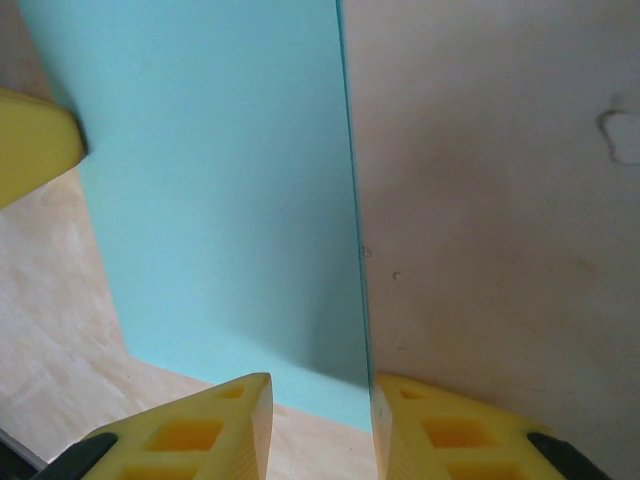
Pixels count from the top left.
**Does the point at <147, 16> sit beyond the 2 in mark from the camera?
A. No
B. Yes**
B.

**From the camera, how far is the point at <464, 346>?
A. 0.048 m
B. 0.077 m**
B.

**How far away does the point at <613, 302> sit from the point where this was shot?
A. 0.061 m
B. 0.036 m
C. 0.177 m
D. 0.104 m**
A.

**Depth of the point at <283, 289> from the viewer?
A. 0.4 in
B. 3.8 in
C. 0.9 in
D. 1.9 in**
B.

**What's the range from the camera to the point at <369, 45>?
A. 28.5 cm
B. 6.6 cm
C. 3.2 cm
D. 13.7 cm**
B.

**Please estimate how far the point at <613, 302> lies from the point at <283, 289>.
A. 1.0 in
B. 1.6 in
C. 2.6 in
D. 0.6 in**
C.

